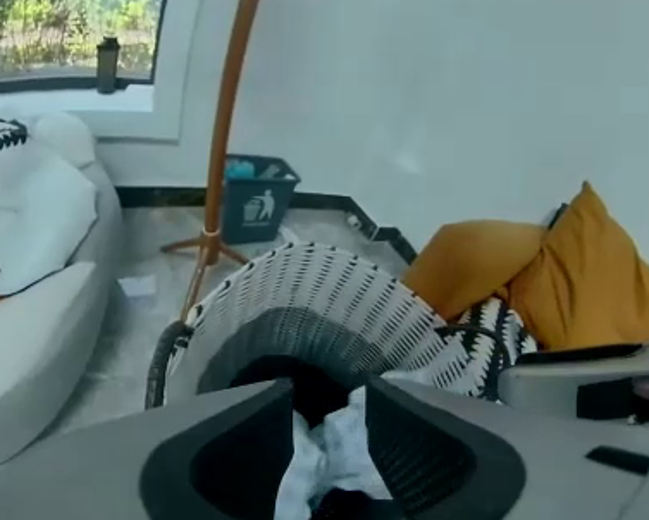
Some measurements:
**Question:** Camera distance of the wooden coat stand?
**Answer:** About 370mm.

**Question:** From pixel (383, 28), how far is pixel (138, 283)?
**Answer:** About 1208mm.

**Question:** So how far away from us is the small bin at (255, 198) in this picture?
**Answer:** About 814mm.

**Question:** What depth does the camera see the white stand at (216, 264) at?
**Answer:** Not in this picture.

